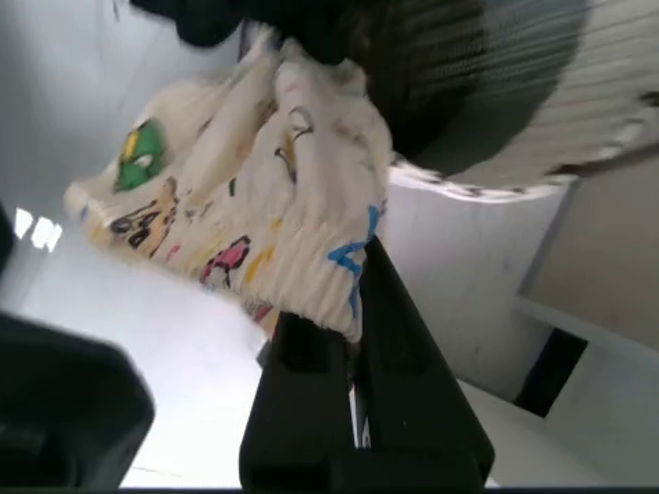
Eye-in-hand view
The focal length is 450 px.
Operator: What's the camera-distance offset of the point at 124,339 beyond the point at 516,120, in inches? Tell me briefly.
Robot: Looks like 5.7 inches.
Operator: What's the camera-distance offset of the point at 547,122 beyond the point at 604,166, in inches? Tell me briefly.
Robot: Looks like 5.4 inches.
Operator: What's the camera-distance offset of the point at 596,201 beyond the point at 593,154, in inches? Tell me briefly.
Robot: Looks like 25.5 inches.
